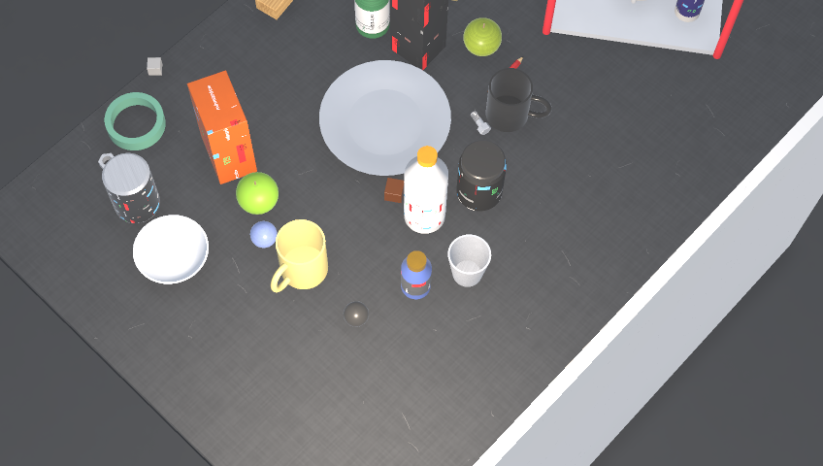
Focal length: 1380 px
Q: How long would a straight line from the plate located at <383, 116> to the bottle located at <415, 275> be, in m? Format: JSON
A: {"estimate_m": 0.33}
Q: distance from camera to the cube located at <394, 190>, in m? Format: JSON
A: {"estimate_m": 2.22}
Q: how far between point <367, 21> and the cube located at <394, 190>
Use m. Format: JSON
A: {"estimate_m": 0.31}
